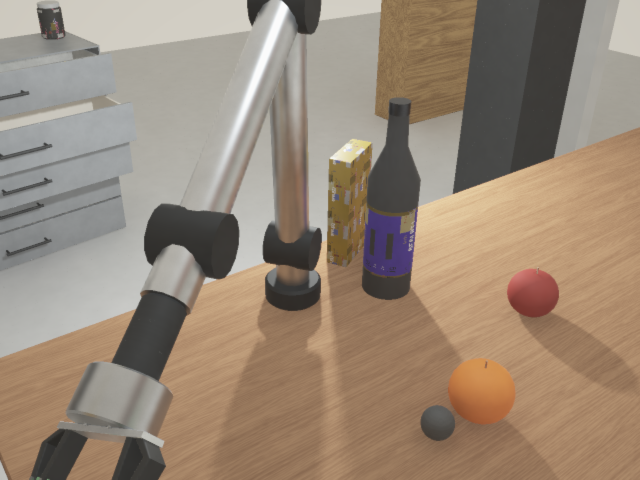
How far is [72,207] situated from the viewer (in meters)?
2.49

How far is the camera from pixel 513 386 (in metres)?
0.78

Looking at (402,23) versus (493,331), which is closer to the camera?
(493,331)

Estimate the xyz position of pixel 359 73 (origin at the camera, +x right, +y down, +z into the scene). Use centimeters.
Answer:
(27.5, -116.0, 464.5)

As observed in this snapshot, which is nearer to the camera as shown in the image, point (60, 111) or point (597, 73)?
point (60, 111)

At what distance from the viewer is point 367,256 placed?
100.2cm

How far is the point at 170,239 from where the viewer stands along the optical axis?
0.62m

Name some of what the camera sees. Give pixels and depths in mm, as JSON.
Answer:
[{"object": "bottle", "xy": [391, 211], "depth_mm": 942}, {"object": "box", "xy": [347, 201], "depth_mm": 1036}]

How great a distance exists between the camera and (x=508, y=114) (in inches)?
84.95

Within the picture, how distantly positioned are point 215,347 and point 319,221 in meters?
1.87

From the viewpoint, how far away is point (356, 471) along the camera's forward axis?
73.4 cm

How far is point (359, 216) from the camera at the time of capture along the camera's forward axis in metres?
1.10

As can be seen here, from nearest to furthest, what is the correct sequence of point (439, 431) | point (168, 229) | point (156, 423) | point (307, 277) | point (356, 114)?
point (156, 423) → point (168, 229) → point (439, 431) → point (307, 277) → point (356, 114)

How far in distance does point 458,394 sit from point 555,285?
0.28 metres

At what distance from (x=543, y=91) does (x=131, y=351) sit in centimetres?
189.5

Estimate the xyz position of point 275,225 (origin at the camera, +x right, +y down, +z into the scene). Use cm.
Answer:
(-6.3, -2.1, 94.8)

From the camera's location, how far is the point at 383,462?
74.6 centimetres

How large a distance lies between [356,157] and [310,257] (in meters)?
0.18
